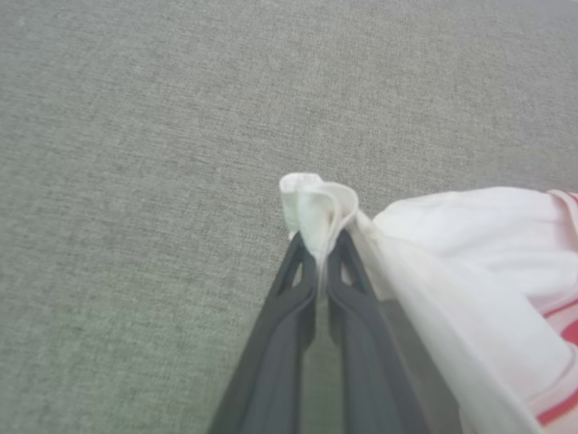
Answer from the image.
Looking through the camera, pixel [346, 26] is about 20.8 cm away.
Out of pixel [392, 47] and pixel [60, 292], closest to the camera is pixel [60, 292].
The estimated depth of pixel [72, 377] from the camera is 11.6 cm.
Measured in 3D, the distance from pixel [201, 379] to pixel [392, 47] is 19.2 cm.
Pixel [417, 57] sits 19.8 cm from the camera.
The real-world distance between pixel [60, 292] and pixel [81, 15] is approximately 15.0 cm.
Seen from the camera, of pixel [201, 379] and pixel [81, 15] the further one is pixel [81, 15].
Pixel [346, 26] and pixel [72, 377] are 21.0 cm apart.
